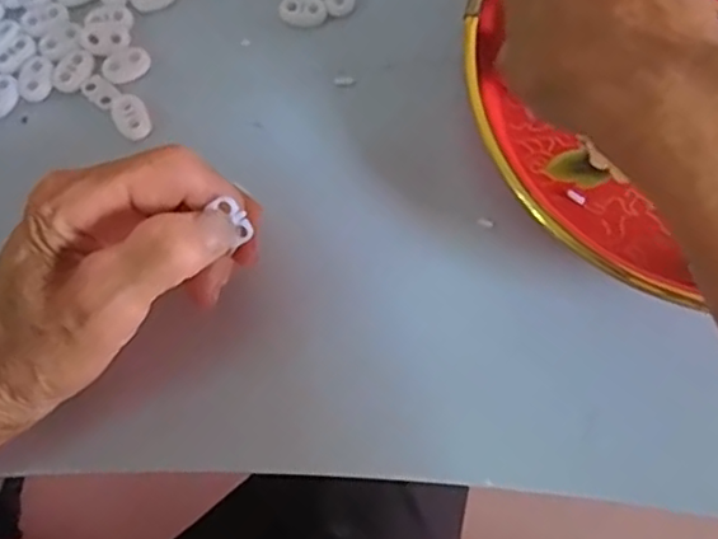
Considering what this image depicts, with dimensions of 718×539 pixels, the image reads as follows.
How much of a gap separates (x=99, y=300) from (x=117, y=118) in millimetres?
133

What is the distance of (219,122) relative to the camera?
345 mm

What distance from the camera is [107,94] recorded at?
0.352 metres

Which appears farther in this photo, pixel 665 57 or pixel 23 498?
pixel 23 498

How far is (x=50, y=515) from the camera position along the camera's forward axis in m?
1.000

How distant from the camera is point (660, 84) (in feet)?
0.733

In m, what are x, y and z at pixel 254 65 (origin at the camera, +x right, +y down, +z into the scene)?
(-0.049, -0.095, 0.354)

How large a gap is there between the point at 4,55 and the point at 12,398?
179 mm

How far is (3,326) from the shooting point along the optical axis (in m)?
0.252

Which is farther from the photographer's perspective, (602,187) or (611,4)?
(602,187)

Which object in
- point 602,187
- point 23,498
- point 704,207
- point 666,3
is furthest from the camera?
point 23,498

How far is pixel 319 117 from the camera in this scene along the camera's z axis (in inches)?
13.77

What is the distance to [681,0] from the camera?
24.2 centimetres

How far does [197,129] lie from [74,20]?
0.086 metres

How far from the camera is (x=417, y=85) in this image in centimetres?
35.2

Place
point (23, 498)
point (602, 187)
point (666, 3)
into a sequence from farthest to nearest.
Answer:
1. point (23, 498)
2. point (602, 187)
3. point (666, 3)

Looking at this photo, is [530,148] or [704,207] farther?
[530,148]

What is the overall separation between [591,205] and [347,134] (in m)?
0.112

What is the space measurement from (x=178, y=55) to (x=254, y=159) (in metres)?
0.063

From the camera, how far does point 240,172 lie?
13.53 inches

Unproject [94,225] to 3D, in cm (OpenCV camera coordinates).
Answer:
(-9.0, -1.5, 25.9)

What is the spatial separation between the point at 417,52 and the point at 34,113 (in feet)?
0.589

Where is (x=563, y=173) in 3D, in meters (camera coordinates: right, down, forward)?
(0.089, -0.042, 0.332)
